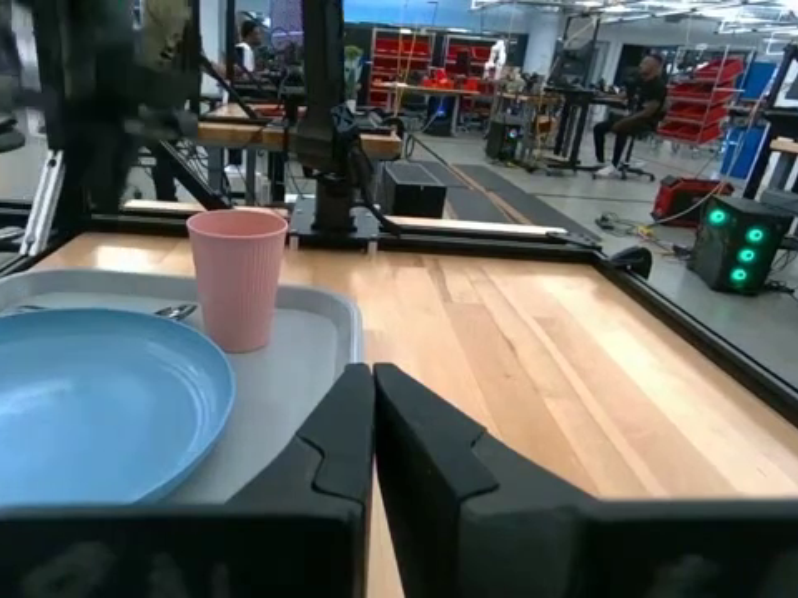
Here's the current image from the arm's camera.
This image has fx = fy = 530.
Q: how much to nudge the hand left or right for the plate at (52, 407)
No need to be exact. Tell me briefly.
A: For the plate: 20 cm to the left.
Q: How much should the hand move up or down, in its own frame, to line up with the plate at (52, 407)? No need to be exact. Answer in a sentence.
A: Shift 14 cm down.
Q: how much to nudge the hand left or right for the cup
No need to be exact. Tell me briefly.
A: For the cup: 9 cm to the left.
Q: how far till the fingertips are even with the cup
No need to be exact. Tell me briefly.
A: 31 cm or so.
